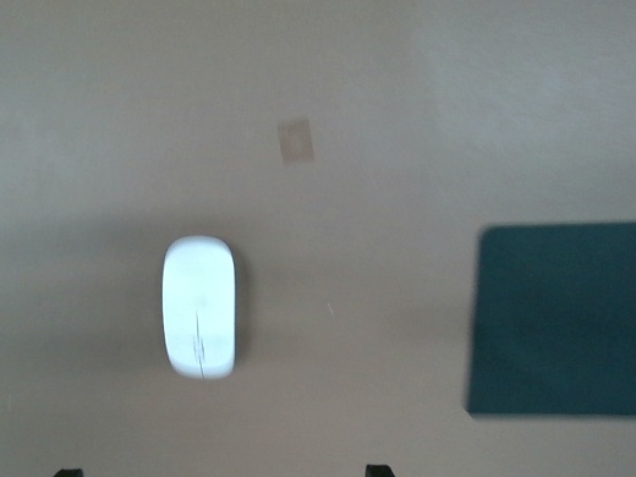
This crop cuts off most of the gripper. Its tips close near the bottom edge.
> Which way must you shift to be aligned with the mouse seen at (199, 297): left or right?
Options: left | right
left
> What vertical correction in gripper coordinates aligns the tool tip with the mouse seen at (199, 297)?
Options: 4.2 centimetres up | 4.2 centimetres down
4.2 centimetres up
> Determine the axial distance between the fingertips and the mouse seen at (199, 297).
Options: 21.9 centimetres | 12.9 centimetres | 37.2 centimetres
21.9 centimetres
